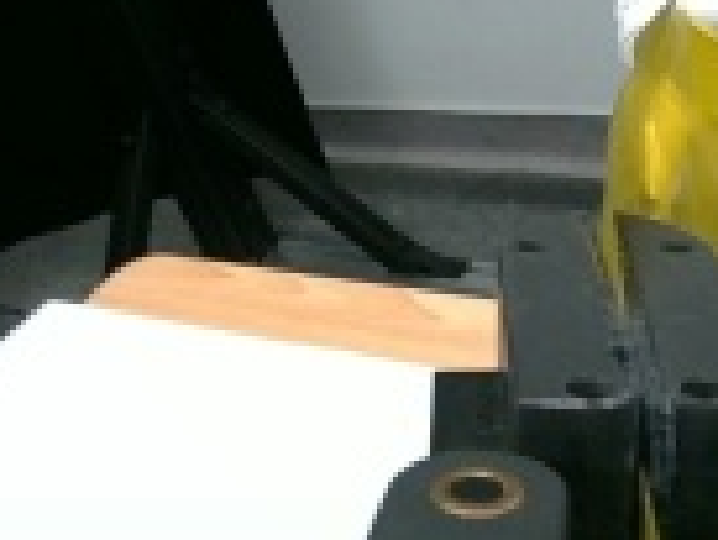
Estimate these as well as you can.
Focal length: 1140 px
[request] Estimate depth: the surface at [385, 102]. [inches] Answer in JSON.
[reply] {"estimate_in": 68.4}
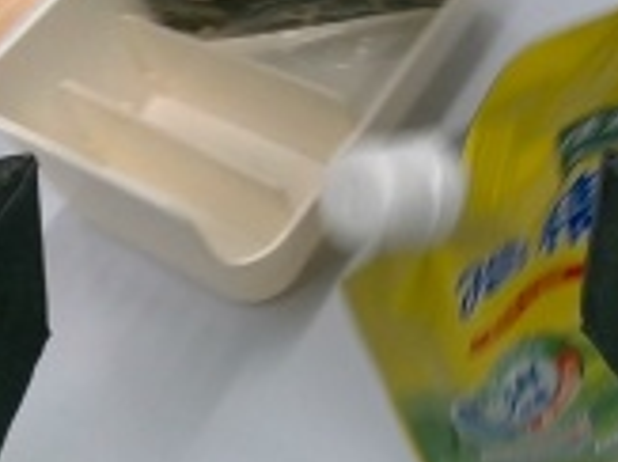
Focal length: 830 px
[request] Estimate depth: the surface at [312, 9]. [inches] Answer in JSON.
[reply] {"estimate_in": 15.2}
